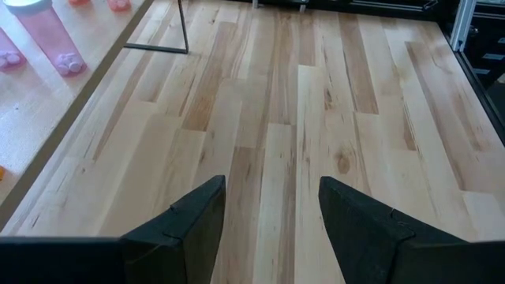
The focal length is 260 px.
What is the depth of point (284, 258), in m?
0.286
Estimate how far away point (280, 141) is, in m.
0.372
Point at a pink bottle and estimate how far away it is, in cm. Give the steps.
Position in the image: (46, 24)
Opposite edges: (36, 41), (60, 21)
Size in the image = √((60 − 36)² + (41 − 21)²) = 31 px
Actual size ≈ 2.4 cm
Depth = focal length × actual size / size in the image = 260 × 2.4 / 31 = 20.1 cm
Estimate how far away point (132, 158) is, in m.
0.345
